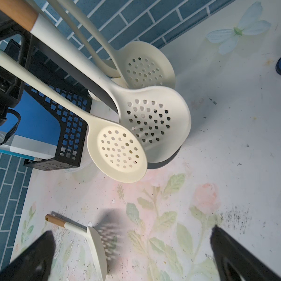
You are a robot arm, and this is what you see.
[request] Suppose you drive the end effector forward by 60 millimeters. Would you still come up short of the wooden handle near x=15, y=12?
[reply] Yes
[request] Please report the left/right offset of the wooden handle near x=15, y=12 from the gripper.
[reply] Left by 3.5 inches
